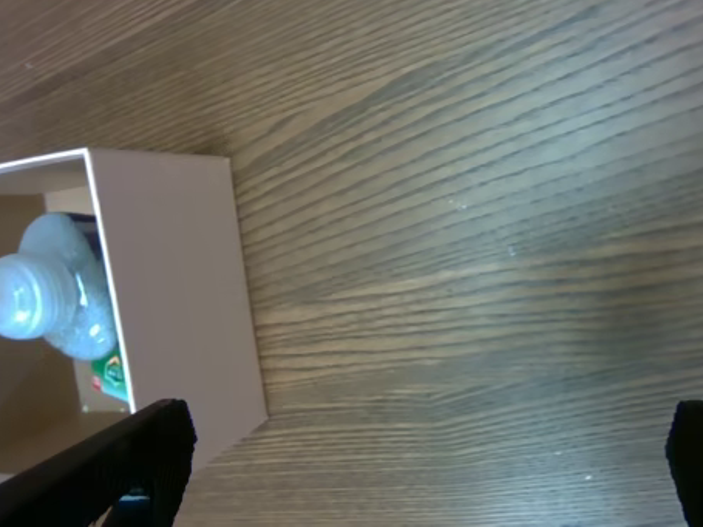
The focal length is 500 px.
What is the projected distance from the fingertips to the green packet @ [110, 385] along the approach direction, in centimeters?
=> Approximately 20.9 centimeters
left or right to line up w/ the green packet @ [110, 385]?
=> Left
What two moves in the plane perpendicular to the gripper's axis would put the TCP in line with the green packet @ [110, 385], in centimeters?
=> 22.5 centimeters left, 16.7 centimeters down
